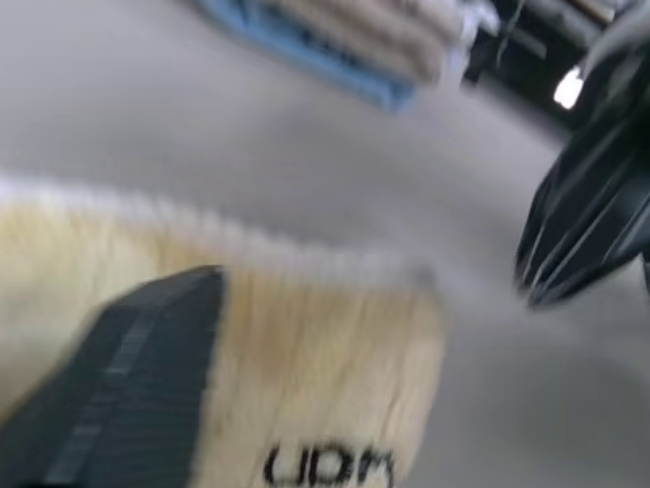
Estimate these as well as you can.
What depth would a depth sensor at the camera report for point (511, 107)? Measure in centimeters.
52 centimetres
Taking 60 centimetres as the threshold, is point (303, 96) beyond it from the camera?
no
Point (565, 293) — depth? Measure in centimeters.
13 centimetres
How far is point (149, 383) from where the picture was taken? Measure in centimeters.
7 centimetres
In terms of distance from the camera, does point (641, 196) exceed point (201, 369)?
yes
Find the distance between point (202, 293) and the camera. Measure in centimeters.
9 centimetres
